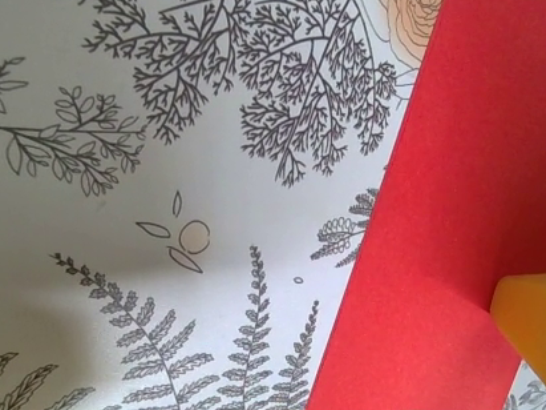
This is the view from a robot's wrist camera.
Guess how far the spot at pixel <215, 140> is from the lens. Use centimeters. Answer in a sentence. The z-distance from the camera to the spot at pixel <215, 140> is 10.6 cm.
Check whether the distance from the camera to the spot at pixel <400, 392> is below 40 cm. Yes.
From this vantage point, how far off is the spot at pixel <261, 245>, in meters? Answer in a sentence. Seen from the camera, the spot at pixel <261, 245> lies at a depth of 0.119 m.
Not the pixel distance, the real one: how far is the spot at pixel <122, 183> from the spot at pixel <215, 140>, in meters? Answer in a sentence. The straight-line distance between the spot at pixel <122, 183> and the spot at pixel <215, 140> is 0.021 m.
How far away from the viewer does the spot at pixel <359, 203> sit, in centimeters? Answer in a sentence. The estimated depth of the spot at pixel <359, 203> from the camera is 13.8 cm.
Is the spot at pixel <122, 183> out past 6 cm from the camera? Yes.
